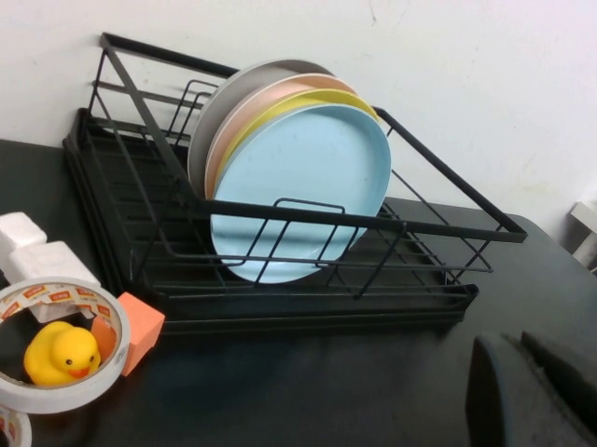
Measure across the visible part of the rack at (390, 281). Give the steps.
Real size ≈ 50.3 cm
Edge pixels: (69, 164), (465, 273)
Apparent size = √((465 - 69)² + (273 - 164)²) = 411 px
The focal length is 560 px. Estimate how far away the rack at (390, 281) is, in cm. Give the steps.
Distance from the camera = focal length · real size / apparent size = 560 · 50.3 / 411 = 68.5 cm
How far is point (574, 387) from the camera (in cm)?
8.9
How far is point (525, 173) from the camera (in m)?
1.110
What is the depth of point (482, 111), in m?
0.935
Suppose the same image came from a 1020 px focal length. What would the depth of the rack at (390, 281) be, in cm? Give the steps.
Distance from the camera = focal length · real size / apparent size = 1020 · 50.3 / 411 = 124.8 cm
